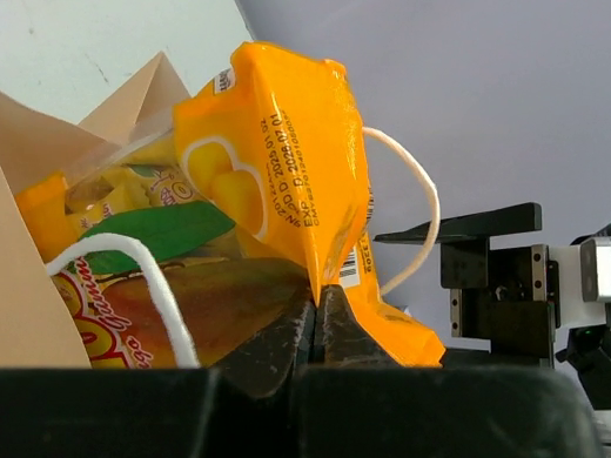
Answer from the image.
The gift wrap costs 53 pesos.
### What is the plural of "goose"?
The plural of "goose" is "geese".

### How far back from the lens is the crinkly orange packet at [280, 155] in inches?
5.3

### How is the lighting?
Bright and fairly even

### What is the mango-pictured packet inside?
A paper bag with rope handles

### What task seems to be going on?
A robot gripper seems to be moving a snack packet into or out of a bag.

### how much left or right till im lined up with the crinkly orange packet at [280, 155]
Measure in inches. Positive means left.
+0.5

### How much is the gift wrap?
The gift wrap costs 53 pesos.

